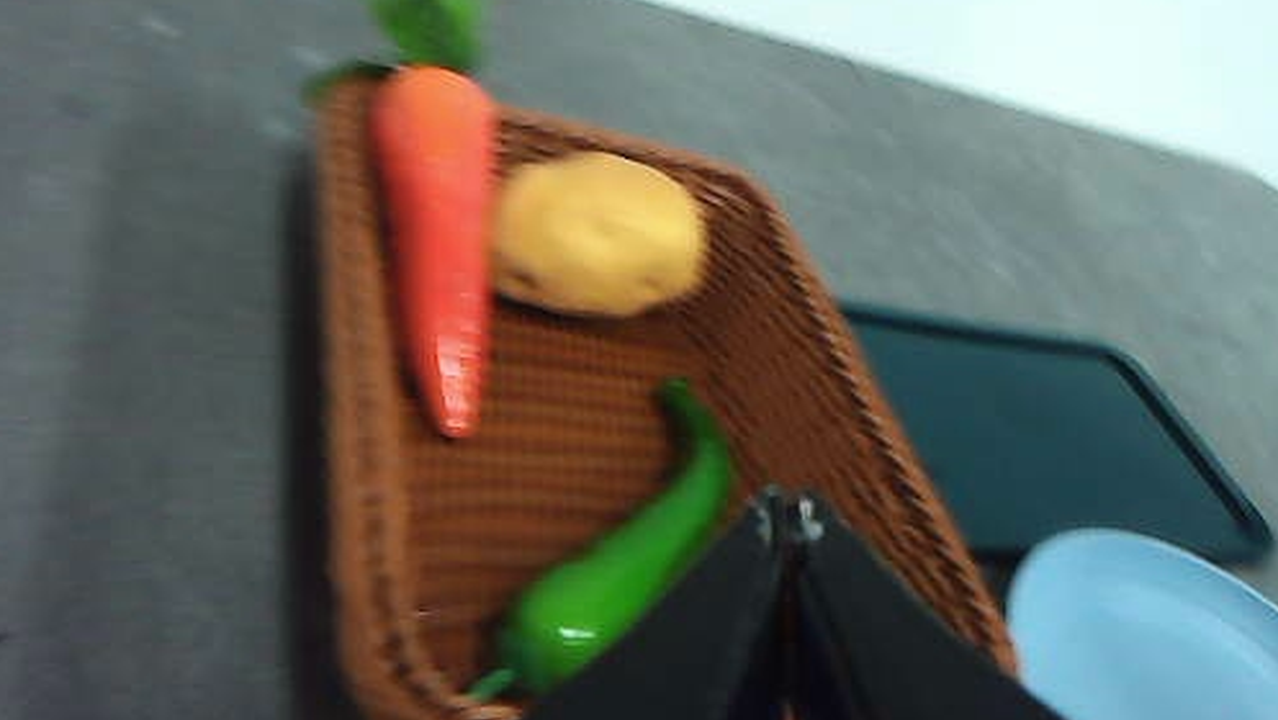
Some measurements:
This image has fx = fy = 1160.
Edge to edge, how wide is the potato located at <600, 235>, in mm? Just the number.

84

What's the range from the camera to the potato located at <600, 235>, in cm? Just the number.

43.7

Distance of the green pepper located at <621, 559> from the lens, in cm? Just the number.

34.1

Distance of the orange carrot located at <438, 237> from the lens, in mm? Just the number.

402

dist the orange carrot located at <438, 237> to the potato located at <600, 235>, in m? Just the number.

0.061

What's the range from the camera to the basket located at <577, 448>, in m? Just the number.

0.416

